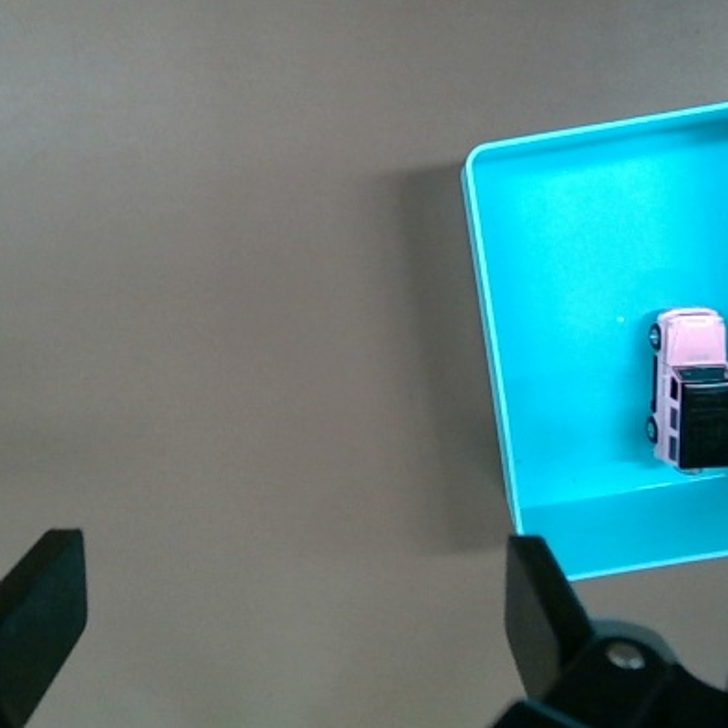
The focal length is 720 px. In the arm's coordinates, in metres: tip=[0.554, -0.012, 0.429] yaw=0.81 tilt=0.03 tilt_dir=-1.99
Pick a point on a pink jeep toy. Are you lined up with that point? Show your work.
Pink jeep toy: at (689, 424)
Going straight down, the gripper lands at: (345, 299)
Gap right in the picture: about 0.252 m
Gap up in the picture: about -0.086 m
Picture right, in the arm's axes = (cos(yaw), sin(yaw)) = (cos(0.81), sin(0.81)) = (0.689, 0.724)
Picture up, in the arm's axes = (-sin(yaw), cos(yaw)) = (-0.724, 0.689)
Move = gap right * picture right + gap up * picture up = 0.252 * (0.689, 0.724) + (-0.086) * (-0.724, 0.689) = (0.236, 0.123) m
Target = tip + move = (0.554, -0.012) + (0.236, 0.123) = (0.790, 0.111) m
Length of the move = sqrt(0.236^2 + 0.123^2) = 0.266 m
Lined up (within 0.02 m)? 0.266 >= 0.02, so no
